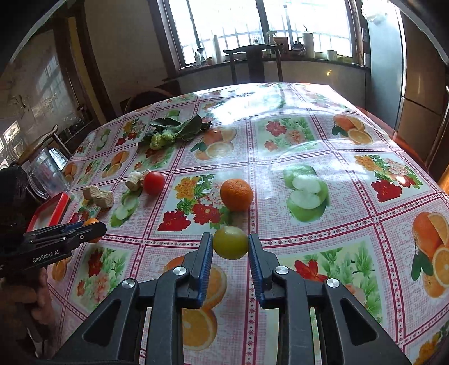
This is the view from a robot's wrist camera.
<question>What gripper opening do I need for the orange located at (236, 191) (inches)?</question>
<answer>About 1.3 in.</answer>
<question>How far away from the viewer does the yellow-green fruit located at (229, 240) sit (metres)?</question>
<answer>About 0.110 m.</answer>
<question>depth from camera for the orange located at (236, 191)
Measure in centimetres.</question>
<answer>About 16.9 cm.</answer>
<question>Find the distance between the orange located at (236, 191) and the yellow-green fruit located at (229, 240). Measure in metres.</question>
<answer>About 0.067 m.</answer>
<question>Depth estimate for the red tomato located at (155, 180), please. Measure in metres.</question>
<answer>About 0.221 m.</answer>
